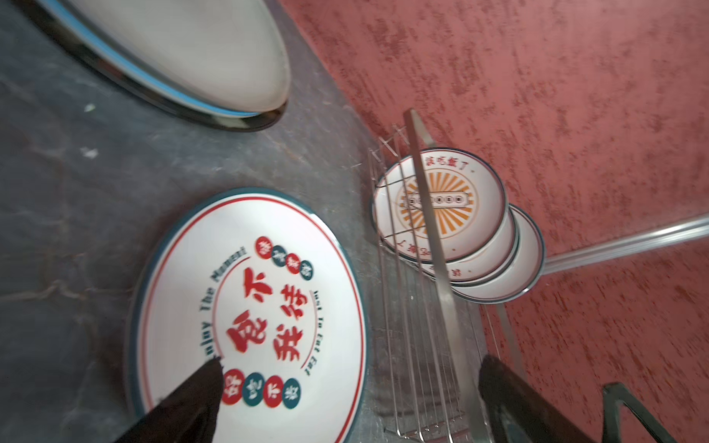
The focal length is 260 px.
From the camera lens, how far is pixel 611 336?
2.143 ft

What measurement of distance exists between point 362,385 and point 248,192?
0.618ft

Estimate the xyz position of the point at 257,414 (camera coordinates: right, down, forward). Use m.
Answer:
(-0.065, 0.120, 0.170)

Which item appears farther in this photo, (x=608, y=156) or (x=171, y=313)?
(x=608, y=156)

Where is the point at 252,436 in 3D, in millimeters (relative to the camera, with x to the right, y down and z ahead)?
(-65, 128, 163)

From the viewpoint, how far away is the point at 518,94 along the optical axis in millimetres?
493

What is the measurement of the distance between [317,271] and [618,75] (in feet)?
1.969

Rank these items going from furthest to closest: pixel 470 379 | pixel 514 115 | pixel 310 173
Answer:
pixel 514 115, pixel 310 173, pixel 470 379

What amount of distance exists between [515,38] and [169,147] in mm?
526

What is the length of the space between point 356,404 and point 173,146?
24.5 cm

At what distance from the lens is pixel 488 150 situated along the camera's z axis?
578mm

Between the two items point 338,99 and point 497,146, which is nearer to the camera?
point 338,99

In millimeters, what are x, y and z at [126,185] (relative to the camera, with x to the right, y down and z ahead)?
(-141, -21, 158)

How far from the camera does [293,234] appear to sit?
0.820ft

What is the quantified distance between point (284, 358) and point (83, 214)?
0.152 metres

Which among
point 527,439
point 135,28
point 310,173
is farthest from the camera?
point 310,173

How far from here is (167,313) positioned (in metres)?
0.146

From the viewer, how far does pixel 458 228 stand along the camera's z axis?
344 millimetres

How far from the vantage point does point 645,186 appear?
0.605m

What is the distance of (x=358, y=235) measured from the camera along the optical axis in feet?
1.201

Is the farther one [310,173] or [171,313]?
[310,173]

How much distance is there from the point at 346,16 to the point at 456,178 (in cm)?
31.7

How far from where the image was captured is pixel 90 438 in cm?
11.4
